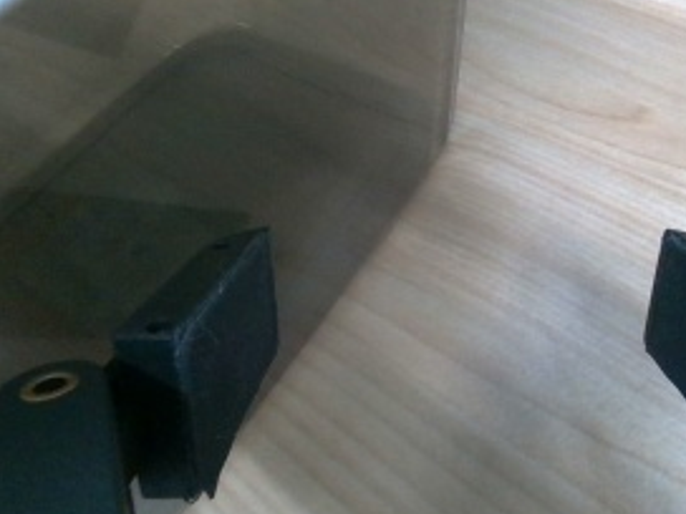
1. Which one is closer to the lens, point 293,464 or point 677,69, in this image? Tell me briefly.
Pretty sure it's point 293,464.
2. Depth of point 513,59 from the viewer? Tell me briefly.
Close to 19 cm.
3. Checking: how far is point 296,507 from my camera right now? Tell me briefly.
13 cm from the camera.
4. Need depth of point 611,235 from the camera. Tell me briefly.
The depth is 15 cm.
5. Tell me how far into the scene point 596,396 sits, measured from the camera. Tell me briefly.
13 cm.
